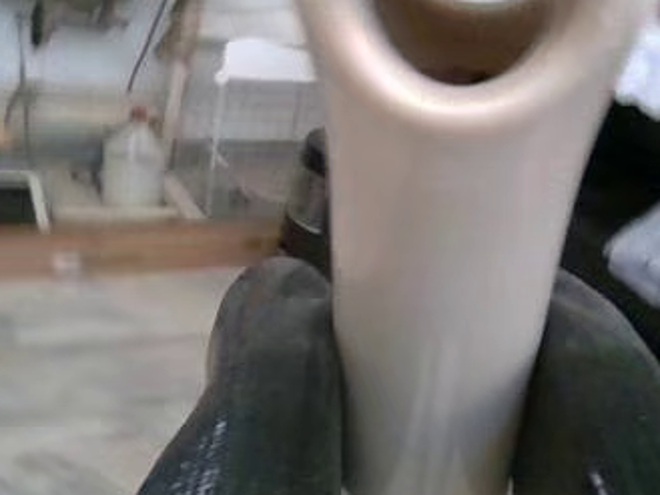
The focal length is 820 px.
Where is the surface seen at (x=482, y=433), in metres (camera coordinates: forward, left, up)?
(0.082, -0.015, -0.019)

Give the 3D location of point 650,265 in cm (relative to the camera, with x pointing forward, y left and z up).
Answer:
(116.4, -46.4, -2.6)

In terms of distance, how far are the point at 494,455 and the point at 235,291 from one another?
0.036 meters

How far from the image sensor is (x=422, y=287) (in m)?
0.070

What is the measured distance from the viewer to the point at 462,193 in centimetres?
6.4

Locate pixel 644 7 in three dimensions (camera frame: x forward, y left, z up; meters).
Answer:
(0.059, -0.023, 0.018)

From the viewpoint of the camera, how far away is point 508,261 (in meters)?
0.069

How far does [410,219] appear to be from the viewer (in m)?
0.066

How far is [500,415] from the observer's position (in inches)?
3.18

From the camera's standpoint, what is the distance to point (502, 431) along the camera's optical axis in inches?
3.24

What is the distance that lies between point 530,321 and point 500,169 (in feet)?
0.059

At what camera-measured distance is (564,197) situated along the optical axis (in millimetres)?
68

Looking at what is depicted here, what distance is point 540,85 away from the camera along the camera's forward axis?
61 millimetres

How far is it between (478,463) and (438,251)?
0.028 metres

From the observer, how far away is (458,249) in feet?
0.221
